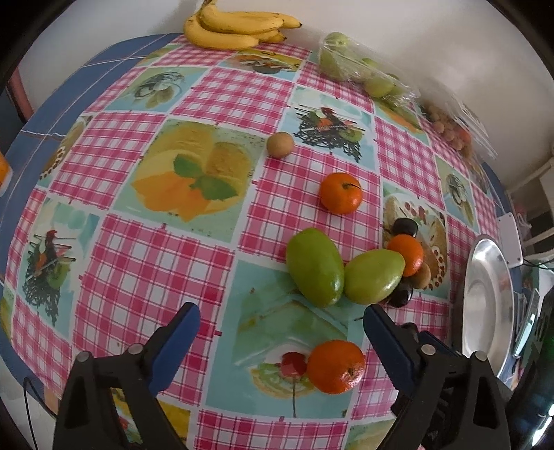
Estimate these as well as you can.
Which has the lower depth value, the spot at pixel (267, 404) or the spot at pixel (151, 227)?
spot at pixel (267, 404)
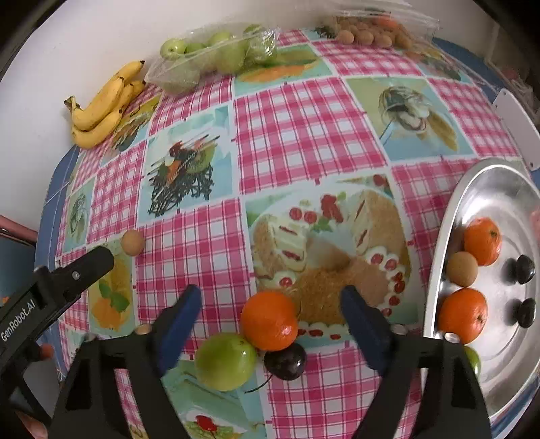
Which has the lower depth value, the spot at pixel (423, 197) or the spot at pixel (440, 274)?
spot at pixel (440, 274)
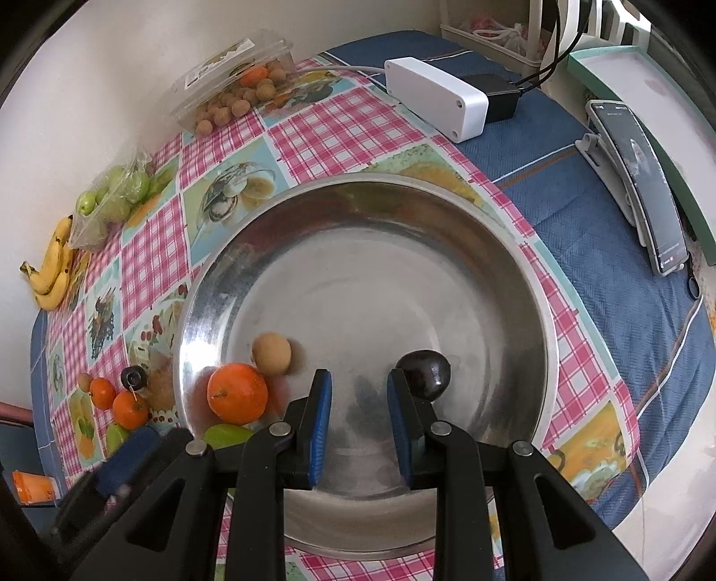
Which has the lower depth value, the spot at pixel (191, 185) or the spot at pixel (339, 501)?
spot at pixel (339, 501)
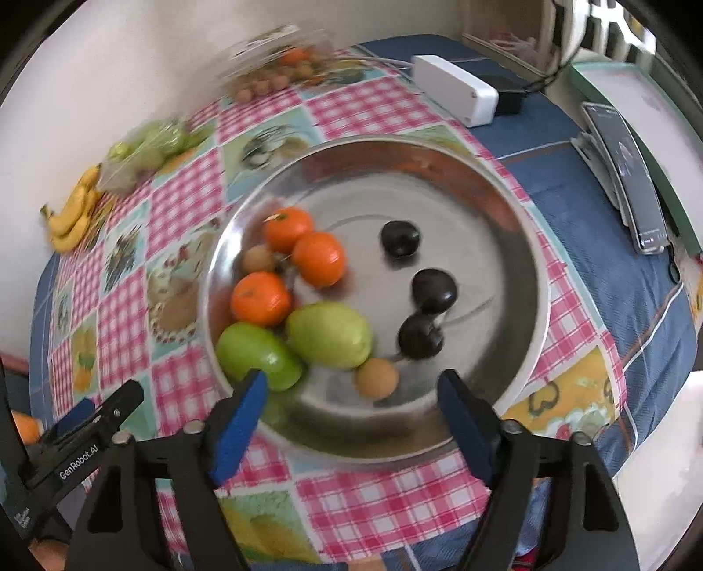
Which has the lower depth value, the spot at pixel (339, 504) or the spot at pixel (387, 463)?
spot at pixel (387, 463)
